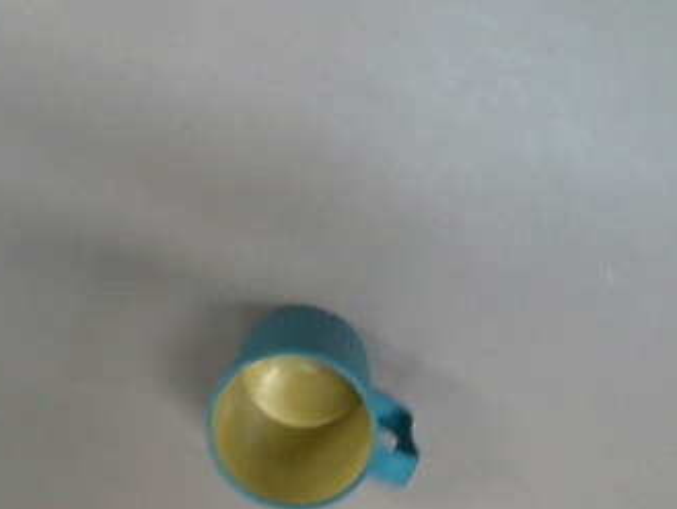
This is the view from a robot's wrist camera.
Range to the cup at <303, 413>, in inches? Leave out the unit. 18.1
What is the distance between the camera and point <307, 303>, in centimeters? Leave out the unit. 45.4
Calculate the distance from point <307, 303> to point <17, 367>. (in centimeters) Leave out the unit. 18.0
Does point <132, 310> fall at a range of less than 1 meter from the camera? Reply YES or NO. YES.
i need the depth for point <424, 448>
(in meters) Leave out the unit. 0.467
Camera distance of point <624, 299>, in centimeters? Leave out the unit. 44.6
